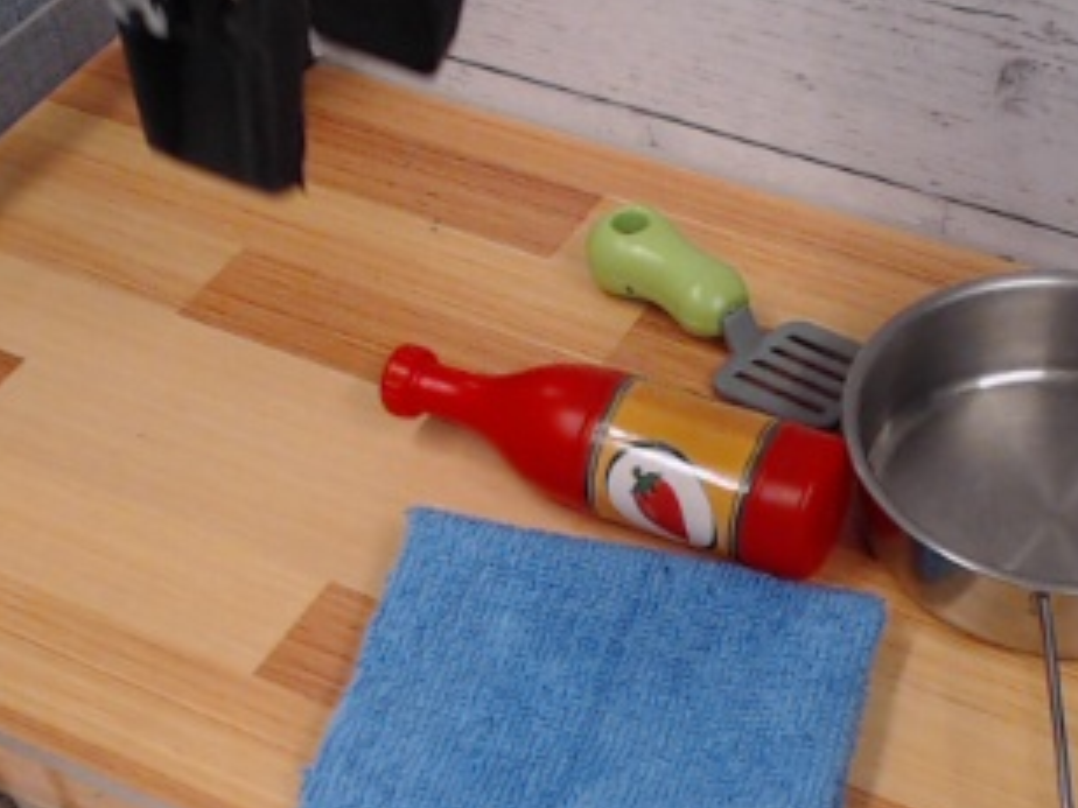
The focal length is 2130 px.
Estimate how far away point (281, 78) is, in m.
0.341
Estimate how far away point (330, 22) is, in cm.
40.4
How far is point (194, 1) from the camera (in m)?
0.326
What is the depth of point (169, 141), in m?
0.360
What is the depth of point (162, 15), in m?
0.321
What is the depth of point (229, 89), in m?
0.348
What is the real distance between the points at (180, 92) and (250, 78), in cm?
2.3
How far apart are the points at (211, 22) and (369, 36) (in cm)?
7.4
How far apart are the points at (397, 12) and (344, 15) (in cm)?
1.2
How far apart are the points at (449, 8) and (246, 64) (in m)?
0.070
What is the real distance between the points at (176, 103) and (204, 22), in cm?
2.6
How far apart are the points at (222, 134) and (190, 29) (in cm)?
2.4
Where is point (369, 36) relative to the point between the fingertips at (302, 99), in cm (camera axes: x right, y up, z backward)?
1.0, 1.6, -1.9
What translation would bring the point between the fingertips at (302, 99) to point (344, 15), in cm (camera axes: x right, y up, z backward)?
0.5, 2.0, -1.9
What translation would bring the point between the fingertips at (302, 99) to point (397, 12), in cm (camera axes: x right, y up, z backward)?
1.6, 1.9, -1.3
